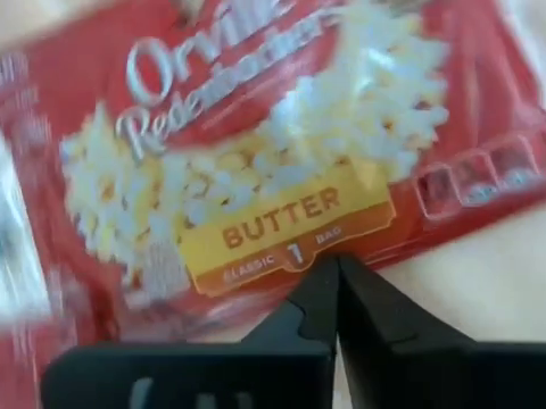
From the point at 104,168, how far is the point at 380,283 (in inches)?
3.84

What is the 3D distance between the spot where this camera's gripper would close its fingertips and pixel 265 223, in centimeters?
2.4

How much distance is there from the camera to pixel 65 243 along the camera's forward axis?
0.418ft

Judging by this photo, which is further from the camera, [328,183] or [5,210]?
[5,210]

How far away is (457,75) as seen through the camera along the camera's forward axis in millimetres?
110

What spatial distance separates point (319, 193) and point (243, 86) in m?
0.043

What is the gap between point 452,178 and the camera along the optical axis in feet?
0.350

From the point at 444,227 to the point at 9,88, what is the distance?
0.158 metres

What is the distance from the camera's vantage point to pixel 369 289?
3.06 inches

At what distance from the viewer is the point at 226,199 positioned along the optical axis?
116 millimetres

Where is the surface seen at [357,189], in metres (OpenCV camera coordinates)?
(0.026, -0.005, 0.109)

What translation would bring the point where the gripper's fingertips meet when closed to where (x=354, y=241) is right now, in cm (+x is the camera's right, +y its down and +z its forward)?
(0.7, -0.8, 0.0)

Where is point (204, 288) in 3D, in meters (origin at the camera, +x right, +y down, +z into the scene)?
(-0.021, 0.026, 0.115)

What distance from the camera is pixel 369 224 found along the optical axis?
0.108 meters

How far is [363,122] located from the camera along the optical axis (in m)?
0.111

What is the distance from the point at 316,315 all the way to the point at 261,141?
0.211 feet

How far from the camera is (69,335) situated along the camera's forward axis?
0.406 ft

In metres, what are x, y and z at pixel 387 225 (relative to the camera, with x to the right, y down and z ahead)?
(0.034, 0.006, 0.108)

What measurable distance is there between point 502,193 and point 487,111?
0.083ft

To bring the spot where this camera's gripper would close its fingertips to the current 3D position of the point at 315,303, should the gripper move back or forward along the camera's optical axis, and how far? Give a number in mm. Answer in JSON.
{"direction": "back", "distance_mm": 37}

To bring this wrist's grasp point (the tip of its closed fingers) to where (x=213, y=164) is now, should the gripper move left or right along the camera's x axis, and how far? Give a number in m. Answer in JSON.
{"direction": "left", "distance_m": 0.036}

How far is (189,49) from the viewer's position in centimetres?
12.6

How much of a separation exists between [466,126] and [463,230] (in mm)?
31

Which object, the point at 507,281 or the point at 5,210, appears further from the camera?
the point at 5,210
